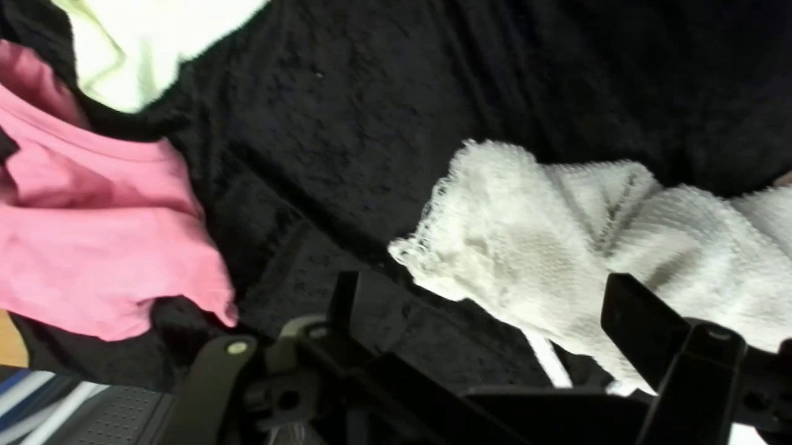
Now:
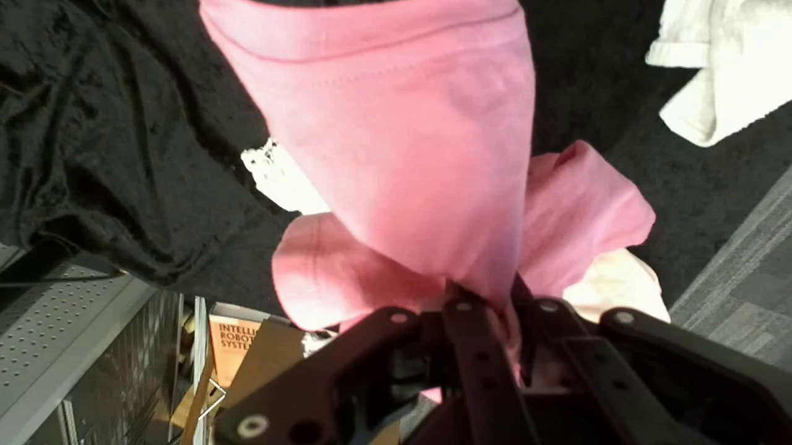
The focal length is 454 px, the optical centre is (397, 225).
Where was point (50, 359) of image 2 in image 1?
out of view
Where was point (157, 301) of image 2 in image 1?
hidden
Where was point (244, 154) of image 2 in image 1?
[391, 247]
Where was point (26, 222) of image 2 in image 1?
[179, 367]
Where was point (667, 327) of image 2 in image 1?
on the gripper
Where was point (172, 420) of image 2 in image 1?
out of view
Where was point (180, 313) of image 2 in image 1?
hidden
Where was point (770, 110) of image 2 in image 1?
out of view
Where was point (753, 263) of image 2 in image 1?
out of view
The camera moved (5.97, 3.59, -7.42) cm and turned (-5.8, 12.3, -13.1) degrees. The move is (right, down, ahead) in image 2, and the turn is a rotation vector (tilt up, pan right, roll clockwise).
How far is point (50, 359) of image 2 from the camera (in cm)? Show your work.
Match in image 1: out of view, so can't triangulate
Estimated depth ≈ 100.8 cm
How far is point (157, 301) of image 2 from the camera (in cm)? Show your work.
Match in image 1: hidden, so can't triangulate
Estimated depth ≈ 137.9 cm
